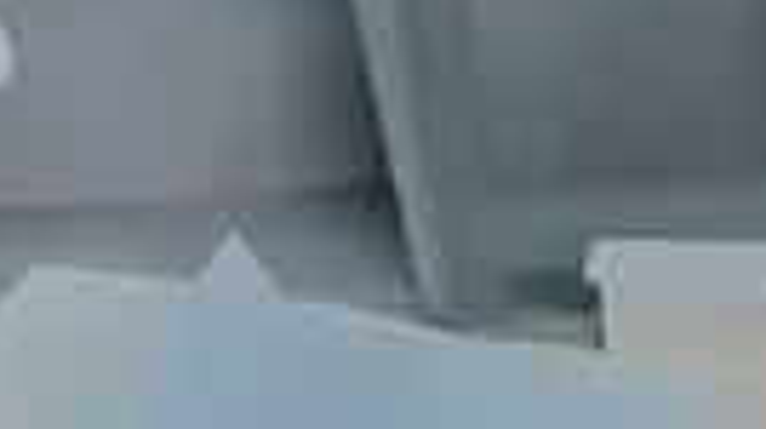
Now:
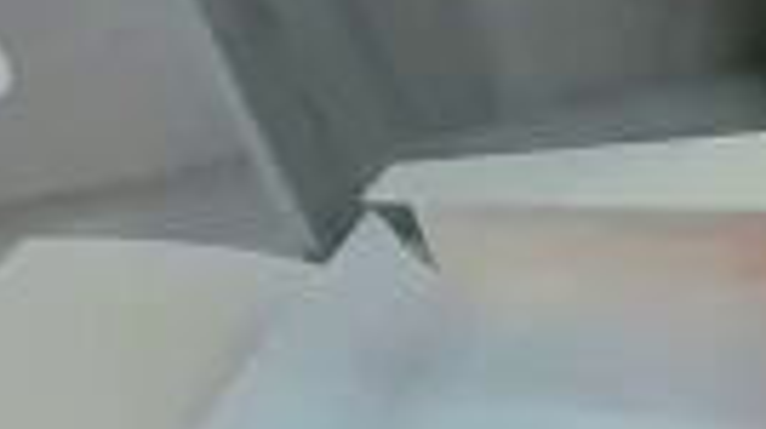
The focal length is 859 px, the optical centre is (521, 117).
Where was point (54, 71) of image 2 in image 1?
[62, 70]
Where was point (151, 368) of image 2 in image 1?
out of view
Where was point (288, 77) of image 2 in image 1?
[436, 125]
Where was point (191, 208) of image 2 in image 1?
[237, 247]
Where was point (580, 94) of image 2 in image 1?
[680, 168]
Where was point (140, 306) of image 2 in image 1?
[230, 365]
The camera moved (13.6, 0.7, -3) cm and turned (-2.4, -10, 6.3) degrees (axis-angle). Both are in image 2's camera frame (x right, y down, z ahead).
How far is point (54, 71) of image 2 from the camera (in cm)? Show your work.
Same point in image 1: (62, 70)
Lens distortion: too large to triangulate
Depth by eye ≈ 55.1 cm
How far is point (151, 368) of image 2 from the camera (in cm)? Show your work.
Same point in image 1: out of view, so can't triangulate
Depth by eye ≈ 35.0 cm
